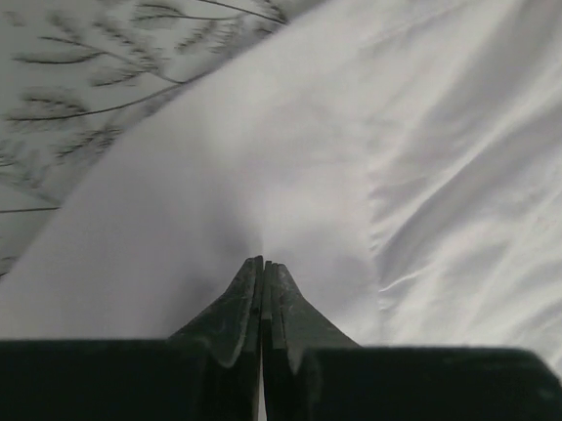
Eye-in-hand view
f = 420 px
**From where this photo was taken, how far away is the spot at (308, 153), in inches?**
The spot at (308, 153) sits about 6.7 in away.

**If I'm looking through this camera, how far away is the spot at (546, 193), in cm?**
Looks like 22.3 cm.

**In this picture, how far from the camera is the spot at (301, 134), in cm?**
The camera is 16.8 cm from the spot at (301, 134).

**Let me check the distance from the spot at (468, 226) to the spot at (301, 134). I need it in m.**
They're about 0.101 m apart.

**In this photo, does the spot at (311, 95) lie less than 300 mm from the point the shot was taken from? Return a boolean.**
True

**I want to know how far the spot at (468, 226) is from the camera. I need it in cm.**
It's about 20.8 cm away.

